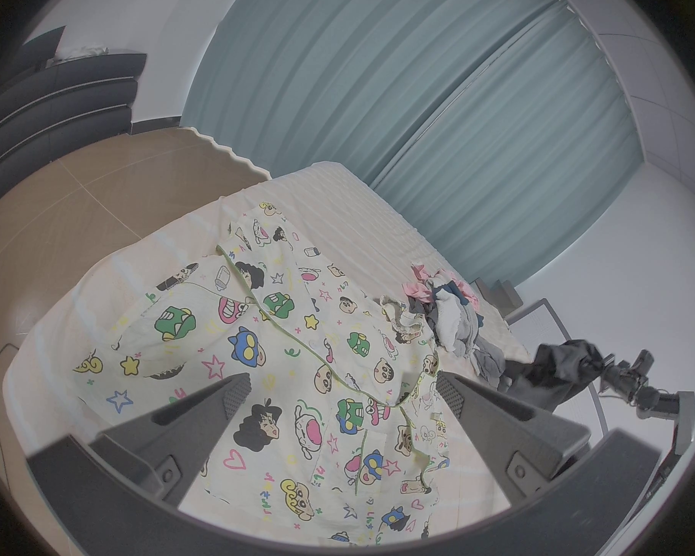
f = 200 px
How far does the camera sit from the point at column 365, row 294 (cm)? Close to 41.3 cm.
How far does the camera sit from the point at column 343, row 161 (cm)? Close to 122.9 cm.
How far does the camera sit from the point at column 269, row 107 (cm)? Close to 102.8 cm.
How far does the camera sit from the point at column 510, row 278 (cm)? Close to 164.0 cm.
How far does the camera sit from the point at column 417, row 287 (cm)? Close to 60.9 cm.
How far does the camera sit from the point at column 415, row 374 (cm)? Close to 34.9 cm.
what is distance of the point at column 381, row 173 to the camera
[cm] Maybe 121.9 cm.
